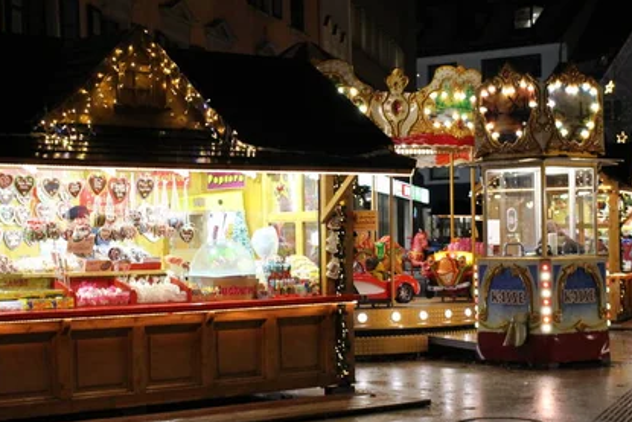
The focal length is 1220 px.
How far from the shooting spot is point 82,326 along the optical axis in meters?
12.1

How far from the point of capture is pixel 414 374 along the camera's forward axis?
16.6 m

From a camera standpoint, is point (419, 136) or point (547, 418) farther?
point (419, 136)

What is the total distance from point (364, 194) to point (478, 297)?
14.8 meters

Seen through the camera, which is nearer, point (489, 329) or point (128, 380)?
point (128, 380)

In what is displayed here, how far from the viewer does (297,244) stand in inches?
599

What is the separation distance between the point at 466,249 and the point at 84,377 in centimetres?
1340

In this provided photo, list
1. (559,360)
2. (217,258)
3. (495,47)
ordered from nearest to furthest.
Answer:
(217,258)
(559,360)
(495,47)

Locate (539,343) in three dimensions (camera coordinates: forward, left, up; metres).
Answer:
(16.98, -3.14, -1.86)

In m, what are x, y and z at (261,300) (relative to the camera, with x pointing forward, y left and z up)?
(13.39, 0.60, -0.99)

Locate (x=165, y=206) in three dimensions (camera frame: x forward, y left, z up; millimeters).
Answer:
(14246, 1751, 52)

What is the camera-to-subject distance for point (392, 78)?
20.5 metres

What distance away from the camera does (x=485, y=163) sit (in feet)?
58.4

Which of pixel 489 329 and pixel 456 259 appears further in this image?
pixel 456 259

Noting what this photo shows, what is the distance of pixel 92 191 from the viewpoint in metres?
13.6

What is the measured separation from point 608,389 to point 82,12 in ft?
38.6

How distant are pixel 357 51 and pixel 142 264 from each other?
3024 cm

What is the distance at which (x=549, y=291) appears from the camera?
17.0 m

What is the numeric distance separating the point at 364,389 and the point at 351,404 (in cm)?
161

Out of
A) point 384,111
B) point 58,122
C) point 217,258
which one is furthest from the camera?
point 384,111

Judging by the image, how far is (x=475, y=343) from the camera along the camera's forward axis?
17954mm

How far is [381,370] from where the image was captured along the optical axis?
1713 centimetres

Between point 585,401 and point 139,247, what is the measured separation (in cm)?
533
